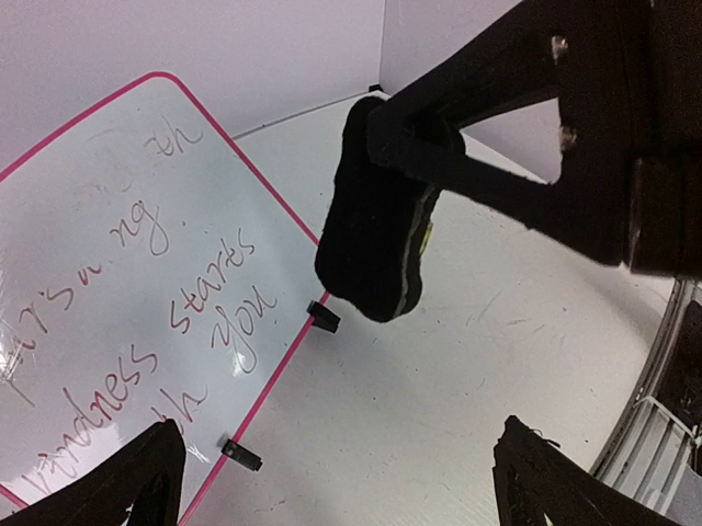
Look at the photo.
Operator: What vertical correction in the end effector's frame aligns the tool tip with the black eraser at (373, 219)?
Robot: Up by 0.047 meters
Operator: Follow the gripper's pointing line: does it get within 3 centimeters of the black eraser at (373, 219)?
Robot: No
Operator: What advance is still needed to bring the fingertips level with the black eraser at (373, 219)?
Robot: Around 0.048 meters
